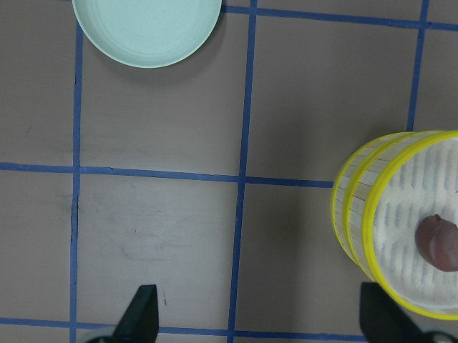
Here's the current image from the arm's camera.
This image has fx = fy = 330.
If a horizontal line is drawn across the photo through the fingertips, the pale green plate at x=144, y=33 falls above it.
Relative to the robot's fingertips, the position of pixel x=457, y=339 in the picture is lower.
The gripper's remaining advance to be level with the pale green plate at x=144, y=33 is 32.5 cm.
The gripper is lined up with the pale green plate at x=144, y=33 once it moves 13.4 cm left and 21.8 cm up.
